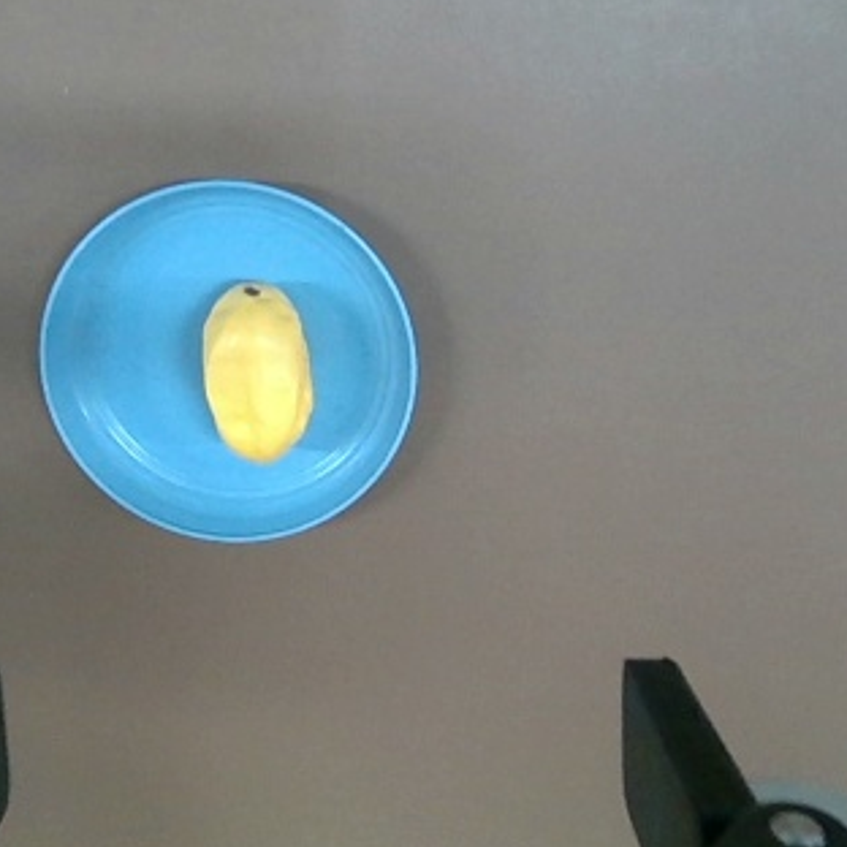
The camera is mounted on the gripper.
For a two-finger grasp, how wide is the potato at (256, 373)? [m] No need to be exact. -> about 0.05m
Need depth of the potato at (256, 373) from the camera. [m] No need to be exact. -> about 0.50m
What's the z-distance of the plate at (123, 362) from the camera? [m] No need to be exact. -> about 0.56m
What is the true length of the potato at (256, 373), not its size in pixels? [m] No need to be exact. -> about 0.09m
